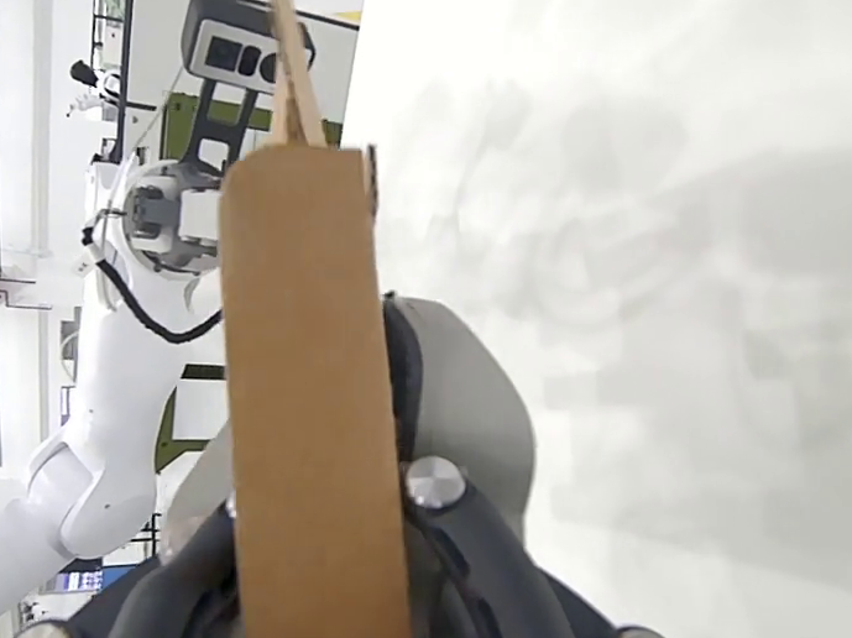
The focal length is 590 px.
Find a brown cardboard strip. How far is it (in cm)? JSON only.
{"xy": [310, 407], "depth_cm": 8.6}
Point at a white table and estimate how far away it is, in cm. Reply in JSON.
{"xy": [830, 209], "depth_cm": 19.6}
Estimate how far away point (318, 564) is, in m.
0.082
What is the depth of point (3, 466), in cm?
548.2
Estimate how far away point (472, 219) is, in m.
0.413
